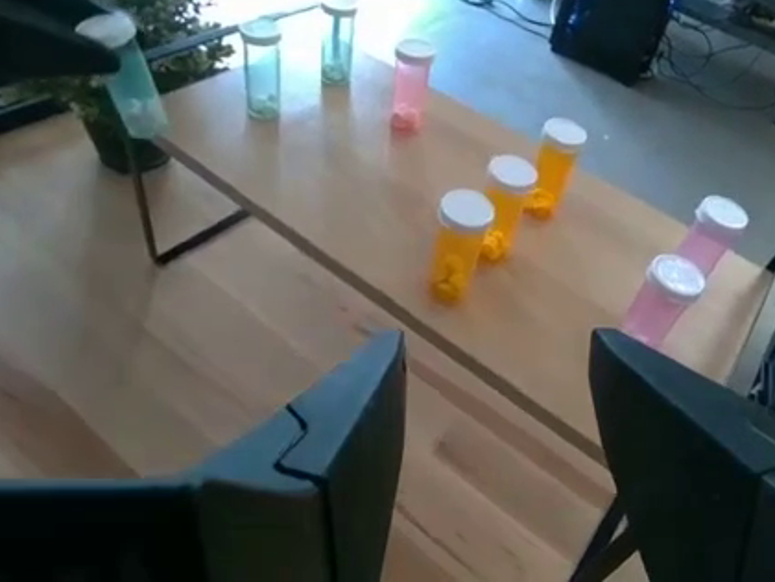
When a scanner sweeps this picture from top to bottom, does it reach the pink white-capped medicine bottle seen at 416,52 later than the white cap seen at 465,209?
no
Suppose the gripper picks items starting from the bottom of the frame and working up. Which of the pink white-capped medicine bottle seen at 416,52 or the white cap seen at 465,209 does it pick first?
the white cap
